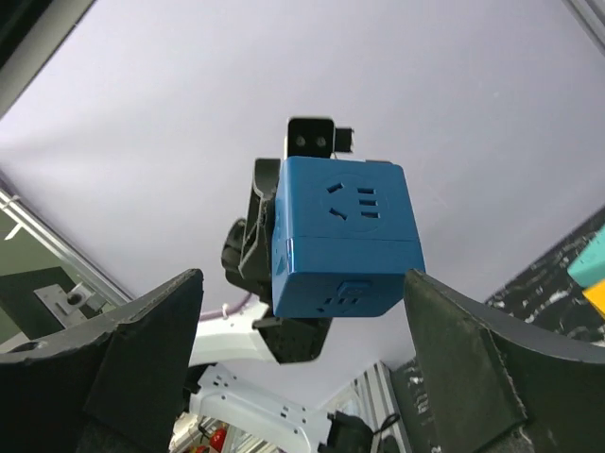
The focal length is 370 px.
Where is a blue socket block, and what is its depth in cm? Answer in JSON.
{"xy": [345, 245], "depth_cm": 15.0}
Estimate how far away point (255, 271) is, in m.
0.241
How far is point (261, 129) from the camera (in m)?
0.711
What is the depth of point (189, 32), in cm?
67.3
